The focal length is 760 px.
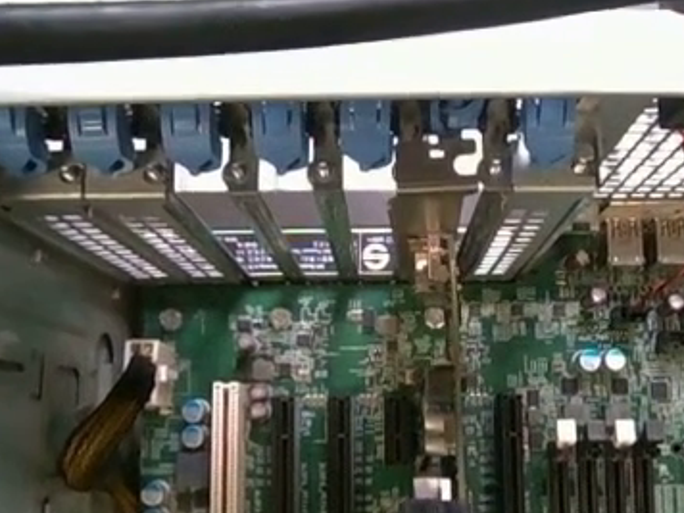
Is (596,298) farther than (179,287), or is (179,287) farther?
(179,287)

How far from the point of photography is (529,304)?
11.14 inches

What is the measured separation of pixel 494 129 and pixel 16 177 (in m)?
0.12

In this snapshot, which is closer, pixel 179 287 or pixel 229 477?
pixel 229 477

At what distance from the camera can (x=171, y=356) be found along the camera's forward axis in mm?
282

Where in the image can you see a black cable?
[342,10]

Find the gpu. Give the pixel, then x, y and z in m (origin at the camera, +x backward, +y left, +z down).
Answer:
[431,415], at (-0.212, -0.026, 0.045)

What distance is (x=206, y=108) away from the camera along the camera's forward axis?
173mm

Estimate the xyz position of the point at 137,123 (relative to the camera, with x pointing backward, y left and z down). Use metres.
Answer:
(-0.183, 0.048, -0.031)

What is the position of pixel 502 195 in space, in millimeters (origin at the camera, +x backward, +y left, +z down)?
(-186, -39, -15)

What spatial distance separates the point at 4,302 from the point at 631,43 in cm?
16.3

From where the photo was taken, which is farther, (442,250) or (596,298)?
(596,298)

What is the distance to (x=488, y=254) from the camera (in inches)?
9.49

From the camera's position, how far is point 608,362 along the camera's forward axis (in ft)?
0.88

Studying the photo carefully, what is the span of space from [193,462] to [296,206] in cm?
12.2

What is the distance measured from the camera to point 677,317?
277mm

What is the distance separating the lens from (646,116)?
0.630ft

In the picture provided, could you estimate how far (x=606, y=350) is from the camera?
27.6cm

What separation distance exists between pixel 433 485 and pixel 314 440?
0.08m
